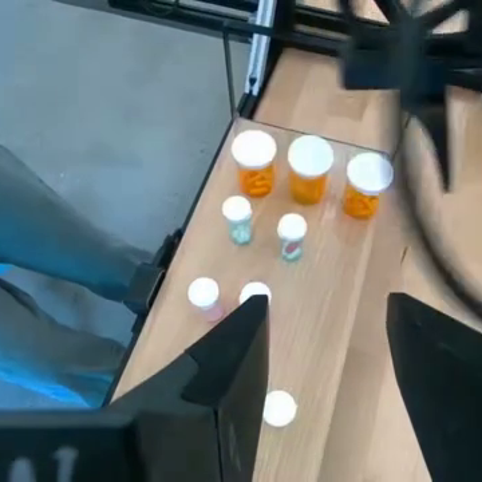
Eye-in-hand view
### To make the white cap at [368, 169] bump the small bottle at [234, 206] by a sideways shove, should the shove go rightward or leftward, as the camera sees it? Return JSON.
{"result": "leftward"}

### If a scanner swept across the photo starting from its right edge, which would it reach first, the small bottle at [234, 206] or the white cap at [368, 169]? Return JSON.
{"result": "the white cap"}

